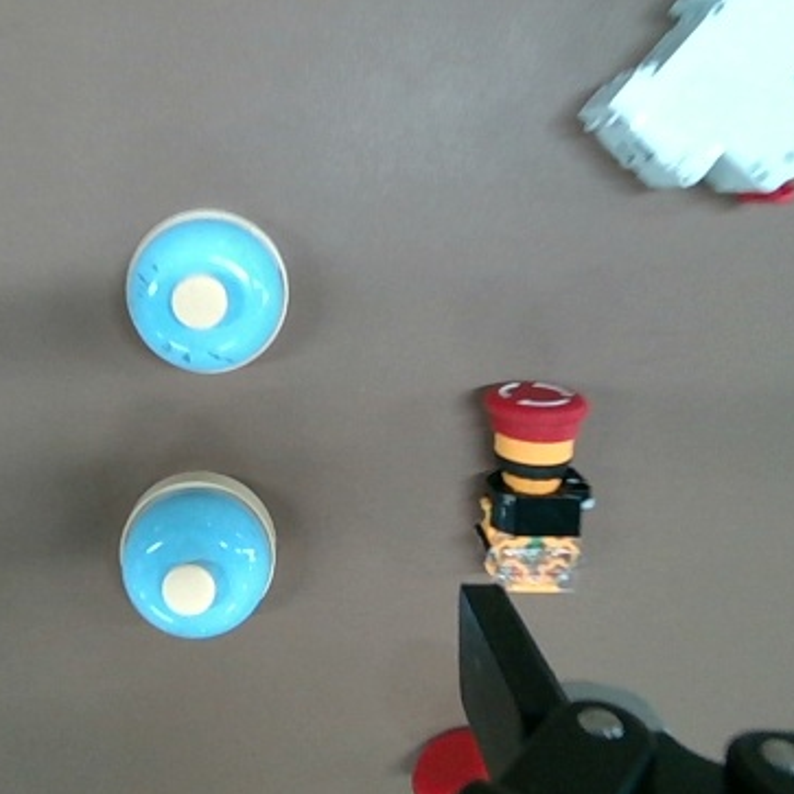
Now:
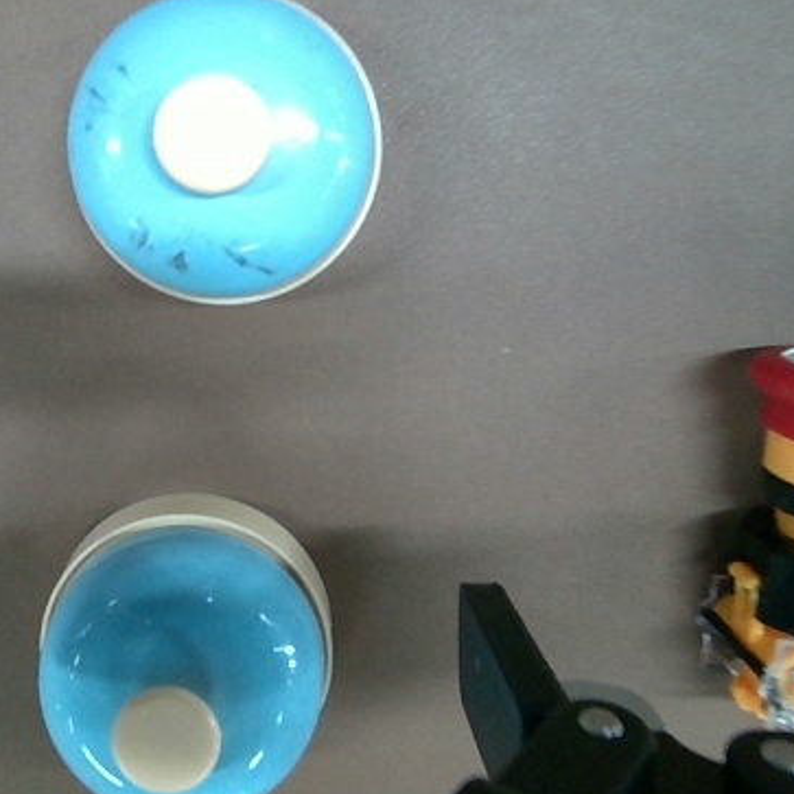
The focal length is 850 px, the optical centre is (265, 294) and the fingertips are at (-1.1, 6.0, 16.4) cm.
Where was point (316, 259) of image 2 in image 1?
[254, 351]
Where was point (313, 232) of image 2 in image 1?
[253, 340]
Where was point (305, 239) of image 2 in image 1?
[248, 343]
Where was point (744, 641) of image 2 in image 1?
[488, 539]
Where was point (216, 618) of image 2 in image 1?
[214, 533]
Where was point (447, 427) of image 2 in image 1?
[331, 431]
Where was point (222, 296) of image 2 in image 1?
[207, 370]
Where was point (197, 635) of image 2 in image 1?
[204, 540]
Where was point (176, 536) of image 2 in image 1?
[193, 493]
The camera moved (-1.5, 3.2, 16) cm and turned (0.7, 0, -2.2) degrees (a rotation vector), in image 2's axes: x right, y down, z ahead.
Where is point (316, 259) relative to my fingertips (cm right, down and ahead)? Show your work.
Match in image 1: (254, 351)
Lens distortion: small
Corrected for the turn = (254, 351) rotated by (-0.7, 0, 2.2) degrees = (252, 361)
Shift in y = 361 - 259 = 102 px
Pixels from centre = 361 - 294 = 67 px
Depth = (focal length × move down - pixels from centre × move ahead) / shift = (850 × 3.2 - 67 × 16) / 102 = (2720 - 1072) / 102 = 1648 / 102 = 16.2 cm
Right of the camera = (x - centre x) × depth / focal length = (316 - 265) × 16.2 / 850 = 1.0 cm
Down from the camera = (y - centre y) × depth / focal length = (259 - 294) × 16.2 / 850 = -0.7 cm
From the fingertips = (right, down, depth) - fingertips = (1.0, -0.7, 16.2) - (-1.1, 6.0, 16.4) = (2.1, -6.7, -0.2) cm
If I closed now, would that point be between the fingertips? no
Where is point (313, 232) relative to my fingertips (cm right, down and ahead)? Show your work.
Match in image 1: (253, 340)
Lens distortion: small
Corrected for the turn = (253, 340) rotated by (-0.7, 0, 2.2) degrees = (251, 350)
Shift in y = 350 - 232 = 118 px
Pixels from centre = 350 - 294 = 56 px
Depth = (focal length × move down - pixels from centre × move ahead) / shift = (850 × 3.2 - 56 × 16) / 118 = (2720 - 896) / 118 = 1824 / 118 = 15.5 cm
Right of the camera = (x - centre x) × depth / focal length = (313 - 265) × 15.5 / 850 = 0.9 cm
Down from the camera = (y - centre y) × depth / focal length = (232 - 294) × 15.5 / 850 = -1.1 cm
From the fingertips = (right, down, depth) - fingertips = (0.9, -1.1, 15.5) - (-1.1, 6.0, 16.4) = (2.0, -7.1, -0.9) cm
If I closed now, would that point be between the fingertips? no
